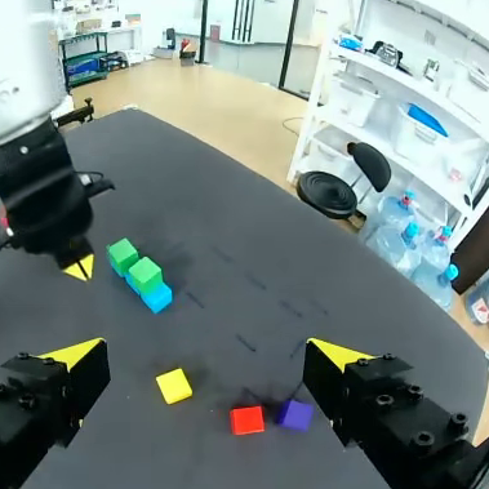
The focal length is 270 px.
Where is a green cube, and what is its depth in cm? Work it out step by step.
Location: (146, 275)
Edges: (134, 264), (156, 287)
Size in the image = sqrt((156 - 134)**2 + (287 - 264)**2) = 32 px
Real size ~ 3.9 cm
Distance = focal length * real size / size in the image = 270 * 3.9 / 32 = 32.9 cm
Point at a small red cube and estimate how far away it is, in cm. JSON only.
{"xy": [247, 418], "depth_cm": 24.6}
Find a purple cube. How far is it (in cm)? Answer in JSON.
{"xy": [294, 414], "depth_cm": 25.0}
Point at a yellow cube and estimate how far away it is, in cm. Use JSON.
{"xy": [174, 386], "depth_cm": 26.3}
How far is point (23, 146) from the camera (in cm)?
15.6
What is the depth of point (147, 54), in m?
3.66
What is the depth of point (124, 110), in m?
0.73
